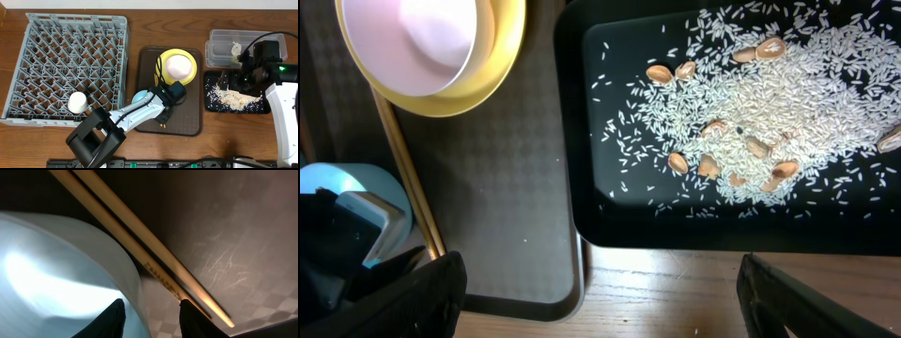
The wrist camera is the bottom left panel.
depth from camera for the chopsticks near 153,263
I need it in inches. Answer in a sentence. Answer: The camera is separated from the chopsticks near 153,263 by 3.7 inches.
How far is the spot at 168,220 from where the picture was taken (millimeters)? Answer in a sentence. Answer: Relative to the camera, the spot at 168,220 sits at a depth of 85 millimeters.
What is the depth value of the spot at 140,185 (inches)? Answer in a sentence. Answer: The camera sees the spot at 140,185 at a depth of 3.1 inches.
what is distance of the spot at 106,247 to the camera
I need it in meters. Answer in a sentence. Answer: The distance from the camera to the spot at 106,247 is 0.076 meters.
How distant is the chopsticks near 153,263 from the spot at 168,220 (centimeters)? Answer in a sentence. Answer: The actual distance between the spot at 168,220 and the chopsticks near 153,263 is close to 2.7 centimeters.
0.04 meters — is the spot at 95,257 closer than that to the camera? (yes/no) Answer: No.
